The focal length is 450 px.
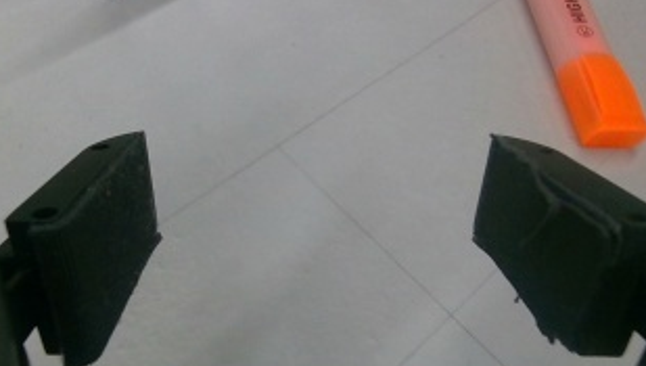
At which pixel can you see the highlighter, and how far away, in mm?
(586, 53), 206 mm

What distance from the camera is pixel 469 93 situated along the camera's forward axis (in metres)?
0.21

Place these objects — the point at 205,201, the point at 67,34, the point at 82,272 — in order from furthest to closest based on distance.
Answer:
1. the point at 67,34
2. the point at 205,201
3. the point at 82,272

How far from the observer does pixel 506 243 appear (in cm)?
9.8

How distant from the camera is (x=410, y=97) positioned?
205mm

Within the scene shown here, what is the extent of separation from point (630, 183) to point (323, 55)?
138mm

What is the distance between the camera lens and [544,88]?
21.4cm

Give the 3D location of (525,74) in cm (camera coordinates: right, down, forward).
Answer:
(9.3, -5.0, 21.8)

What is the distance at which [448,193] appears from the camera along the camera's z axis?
179 mm

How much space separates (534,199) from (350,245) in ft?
0.27

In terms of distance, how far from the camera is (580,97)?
0.655 feet

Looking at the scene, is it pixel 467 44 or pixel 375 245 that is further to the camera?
pixel 467 44

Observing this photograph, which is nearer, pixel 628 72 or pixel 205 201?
pixel 205 201

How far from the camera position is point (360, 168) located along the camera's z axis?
0.18m

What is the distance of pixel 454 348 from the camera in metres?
0.15

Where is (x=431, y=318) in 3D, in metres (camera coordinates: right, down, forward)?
(0.036, 0.045, 0.152)

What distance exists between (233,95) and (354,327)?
112 millimetres
